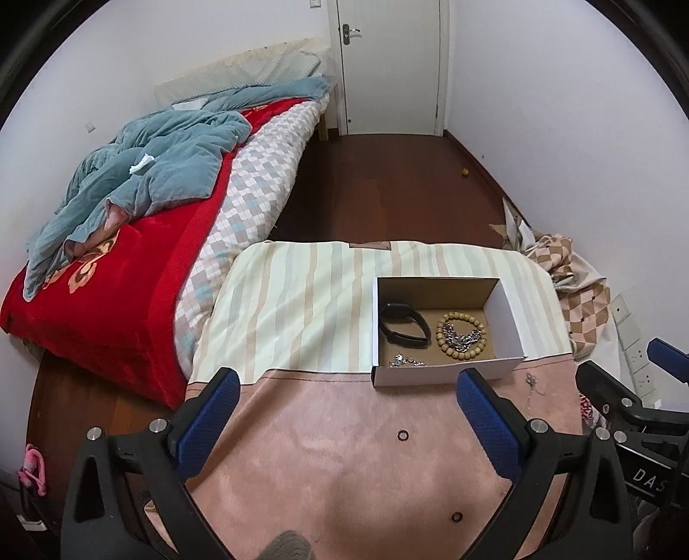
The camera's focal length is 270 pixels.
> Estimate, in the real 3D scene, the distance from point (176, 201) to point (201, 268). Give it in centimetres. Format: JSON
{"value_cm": 26.6}
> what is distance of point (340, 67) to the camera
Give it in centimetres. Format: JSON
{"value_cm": 152.1}
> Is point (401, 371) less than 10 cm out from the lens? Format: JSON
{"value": false}
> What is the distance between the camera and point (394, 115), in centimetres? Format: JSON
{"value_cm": 187.3}
